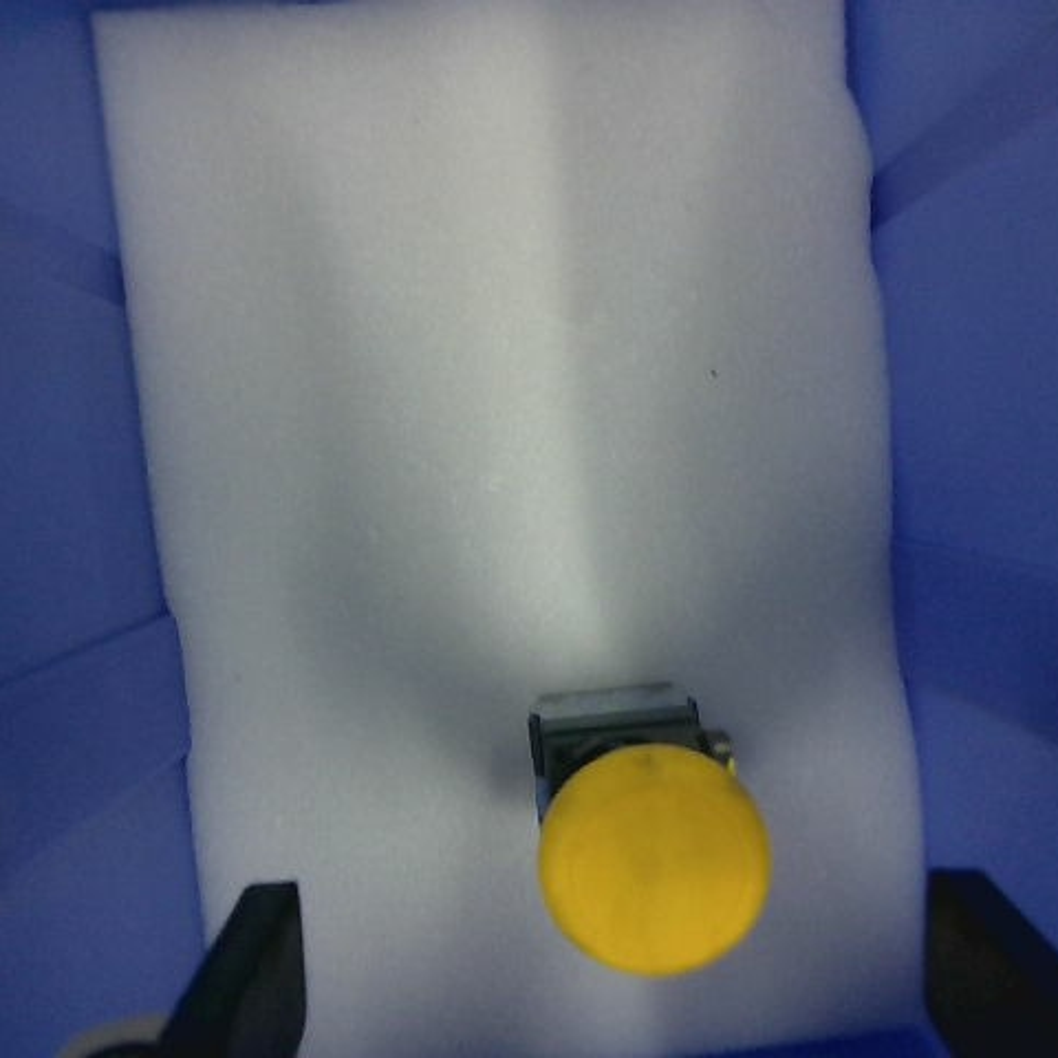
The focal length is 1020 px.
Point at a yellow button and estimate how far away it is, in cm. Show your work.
Pixel: (655, 854)
Opposite edges: (538, 860), (770, 860)
Size in the image = 770 - 538 = 232 px
True size ≈ 3.8 cm
Depth = focal length · true size / size in the image = 1020 · 3.8 / 232 = 16.7 cm
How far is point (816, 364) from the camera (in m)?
0.237
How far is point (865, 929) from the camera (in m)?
0.243
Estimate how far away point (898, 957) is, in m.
0.244
